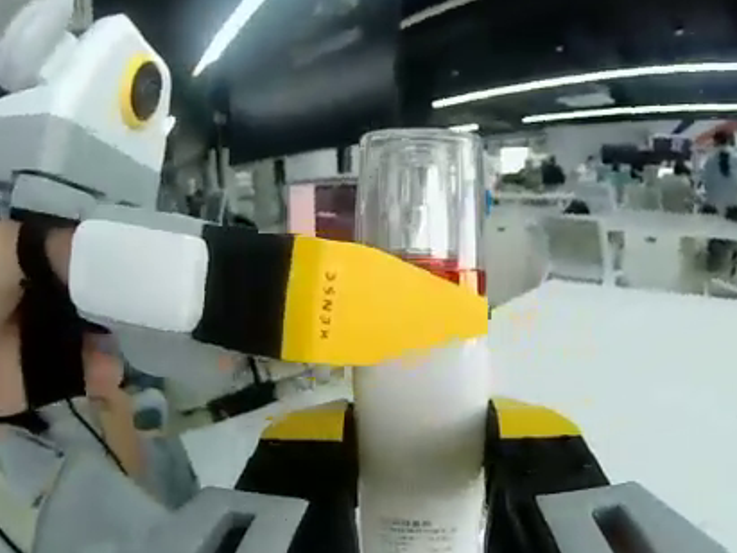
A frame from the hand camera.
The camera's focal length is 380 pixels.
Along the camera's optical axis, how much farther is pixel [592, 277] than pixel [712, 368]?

approx. 1.33 metres

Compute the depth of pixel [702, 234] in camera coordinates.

approx. 1.61 metres

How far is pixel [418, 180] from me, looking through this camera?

approx. 0.10 metres

